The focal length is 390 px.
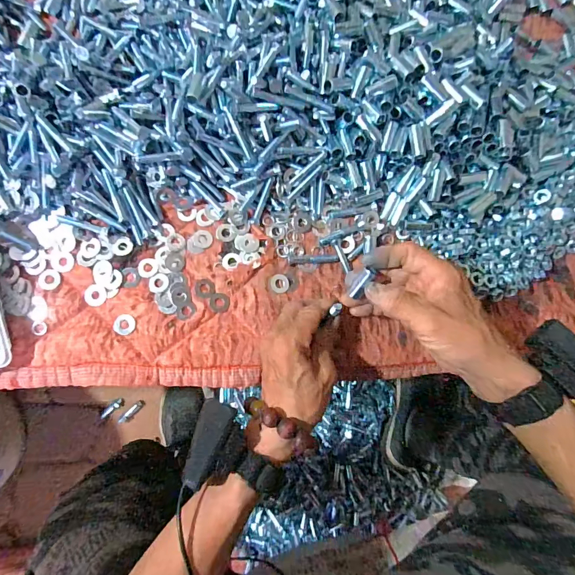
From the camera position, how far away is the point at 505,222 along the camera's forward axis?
17.61 inches

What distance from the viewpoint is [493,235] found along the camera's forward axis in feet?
1.469

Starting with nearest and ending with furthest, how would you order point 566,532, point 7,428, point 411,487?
1. point 566,532
2. point 7,428
3. point 411,487

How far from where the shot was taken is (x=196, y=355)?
0.406 metres

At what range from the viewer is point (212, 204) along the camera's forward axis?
430 millimetres

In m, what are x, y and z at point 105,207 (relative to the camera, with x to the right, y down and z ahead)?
(-0.192, -0.084, 0.402)

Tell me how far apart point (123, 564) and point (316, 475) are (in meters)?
0.500

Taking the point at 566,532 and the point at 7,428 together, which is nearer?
the point at 566,532

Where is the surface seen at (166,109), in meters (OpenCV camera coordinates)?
(-0.128, -0.187, 0.402)

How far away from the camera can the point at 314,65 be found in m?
0.419

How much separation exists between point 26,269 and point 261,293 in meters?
0.249

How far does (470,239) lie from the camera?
0.442 metres

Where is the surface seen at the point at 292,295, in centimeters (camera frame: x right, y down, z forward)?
(0.5, 0.9, 43.0)

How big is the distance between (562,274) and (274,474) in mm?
409

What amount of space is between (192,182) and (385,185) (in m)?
0.217

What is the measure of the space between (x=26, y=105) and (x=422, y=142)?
404 millimetres

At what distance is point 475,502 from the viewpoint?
46.3 cm

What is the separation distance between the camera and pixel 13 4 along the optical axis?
42.9cm

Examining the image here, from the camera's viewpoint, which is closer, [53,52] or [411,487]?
[53,52]

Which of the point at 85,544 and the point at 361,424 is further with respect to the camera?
the point at 361,424

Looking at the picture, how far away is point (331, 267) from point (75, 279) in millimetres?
278

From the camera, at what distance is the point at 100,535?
33.5 centimetres

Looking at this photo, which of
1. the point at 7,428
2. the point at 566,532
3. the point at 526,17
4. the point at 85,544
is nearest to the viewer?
the point at 85,544
